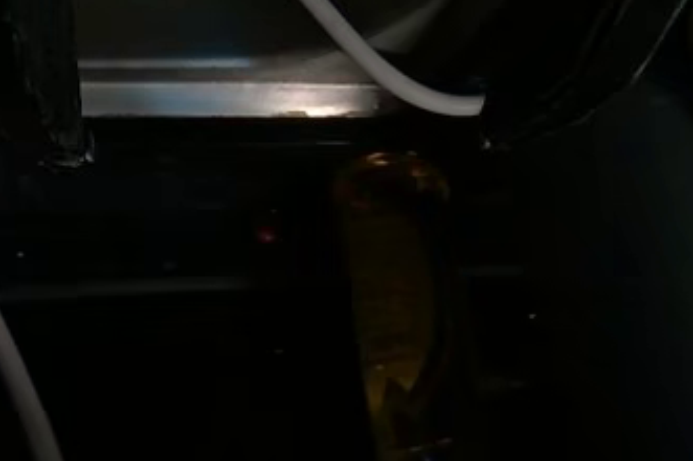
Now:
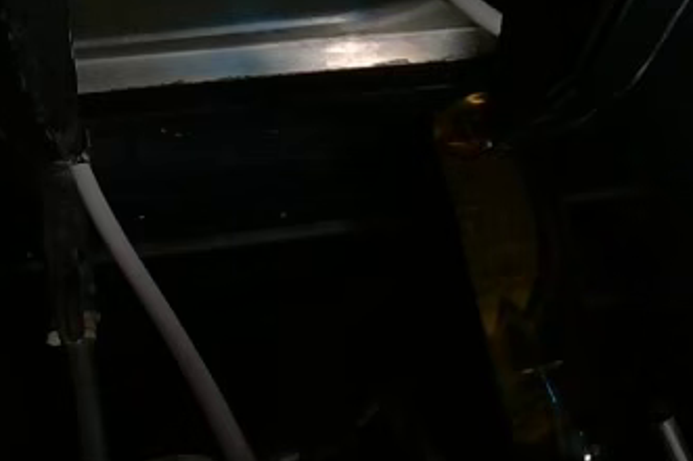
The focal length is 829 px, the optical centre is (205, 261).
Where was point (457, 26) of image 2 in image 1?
[358, 82]
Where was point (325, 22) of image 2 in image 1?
[222, 65]
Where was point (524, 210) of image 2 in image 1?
[421, 279]
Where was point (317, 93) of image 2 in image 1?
[211, 140]
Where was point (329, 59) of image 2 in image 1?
[226, 105]
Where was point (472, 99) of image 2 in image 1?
[373, 159]
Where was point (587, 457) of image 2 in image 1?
out of view
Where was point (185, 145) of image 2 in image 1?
[69, 184]
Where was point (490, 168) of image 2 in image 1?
[389, 233]
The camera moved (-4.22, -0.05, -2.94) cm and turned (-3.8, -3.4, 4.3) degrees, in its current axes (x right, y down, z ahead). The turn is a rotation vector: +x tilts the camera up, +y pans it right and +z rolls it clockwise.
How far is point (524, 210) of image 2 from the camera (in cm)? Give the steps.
Match in image 1: (421, 279)
Lens distortion: small
With the camera's turn undone = (421, 279) rotated by (3.8, 3.4, -4.3) degrees = (473, 205)
Parallax in x = 473 - 524 = -51 px
Pixels from centre = 473 - 205 = 268 px
Depth = (focal length * move right - pixels from centre * move ahead) / parallax = (829 * (-4.22) - 268 * (-2.94)) / (-51) = (-3498.38 - (-787.92)) / (-51) = -2710.46 / (-51) = 53.1 cm
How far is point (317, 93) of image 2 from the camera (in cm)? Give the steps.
Match in image 1: (211, 140)
Lens distortion: small
With the camera's turn undone = (211, 140) rotated by (3.8, 3.4, -4.3) degrees = (249, 81)
Parallax in x = 249 - 317 = -68 px
Pixels from centre = 249 - 205 = 44 px
Depth = (focal length * move right - pixels from centre * move ahead) / parallax = (829 * (-4.22) - 44 * (-2.94)) / (-68) = (-3498.38 - (-129.36)) / (-68) = -3369.02 / (-68) = 49.5 cm
